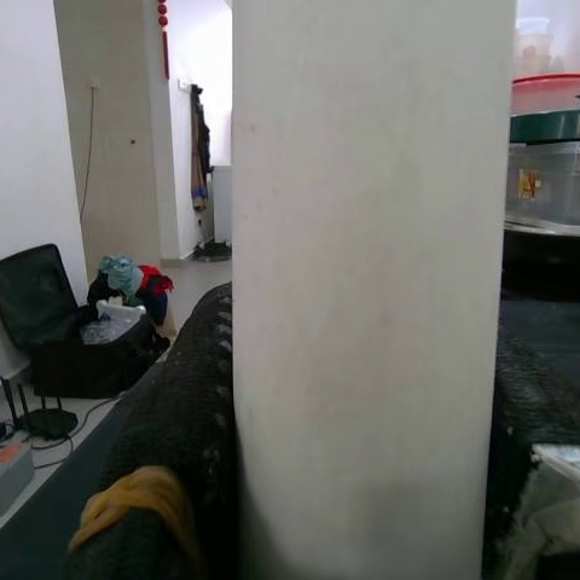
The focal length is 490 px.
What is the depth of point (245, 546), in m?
0.062
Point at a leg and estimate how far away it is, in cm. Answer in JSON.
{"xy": [372, 242], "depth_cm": 5.4}
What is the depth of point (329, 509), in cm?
5.7
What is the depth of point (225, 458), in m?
0.058
